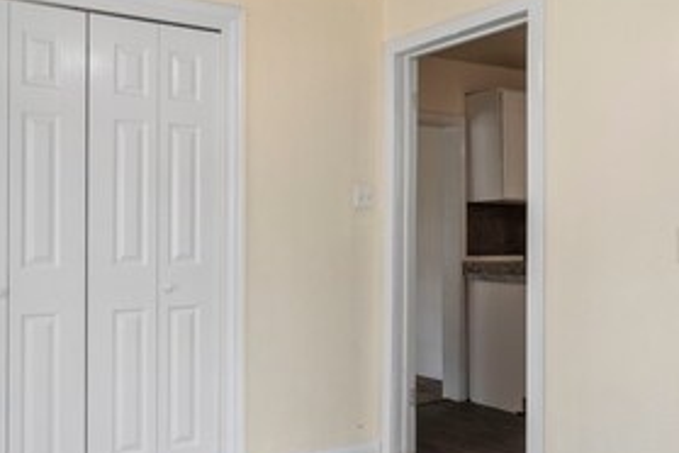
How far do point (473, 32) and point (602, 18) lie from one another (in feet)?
2.32

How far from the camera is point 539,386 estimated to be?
10.2ft

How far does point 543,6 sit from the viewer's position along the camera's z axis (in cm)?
313

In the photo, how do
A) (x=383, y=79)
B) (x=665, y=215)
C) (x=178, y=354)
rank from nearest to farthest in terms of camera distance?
(x=665, y=215), (x=178, y=354), (x=383, y=79)

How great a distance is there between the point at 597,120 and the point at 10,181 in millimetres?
2302

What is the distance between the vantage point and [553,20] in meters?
3.10

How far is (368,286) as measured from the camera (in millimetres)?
3906

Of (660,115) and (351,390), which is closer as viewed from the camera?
(660,115)

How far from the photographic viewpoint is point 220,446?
3412mm

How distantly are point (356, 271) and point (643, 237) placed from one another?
151 cm

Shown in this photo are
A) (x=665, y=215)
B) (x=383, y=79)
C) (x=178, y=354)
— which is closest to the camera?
(x=665, y=215)

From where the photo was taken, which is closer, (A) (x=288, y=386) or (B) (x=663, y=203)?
(B) (x=663, y=203)

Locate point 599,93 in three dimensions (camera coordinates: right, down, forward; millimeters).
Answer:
(982, -498, 2921)

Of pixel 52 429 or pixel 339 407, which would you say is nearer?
pixel 52 429

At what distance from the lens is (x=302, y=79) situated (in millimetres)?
3693

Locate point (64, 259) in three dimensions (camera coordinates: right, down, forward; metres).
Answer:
(-1.15, 0.14, 2.99)

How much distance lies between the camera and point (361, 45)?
154 inches

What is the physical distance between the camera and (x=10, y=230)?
286cm

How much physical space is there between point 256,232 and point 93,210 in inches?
30.8

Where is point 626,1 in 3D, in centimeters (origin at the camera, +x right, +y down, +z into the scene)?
(104, -82, 284)

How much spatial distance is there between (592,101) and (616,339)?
0.92 meters

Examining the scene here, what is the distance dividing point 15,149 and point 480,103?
3.52 meters

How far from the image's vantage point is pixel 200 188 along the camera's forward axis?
3.37m
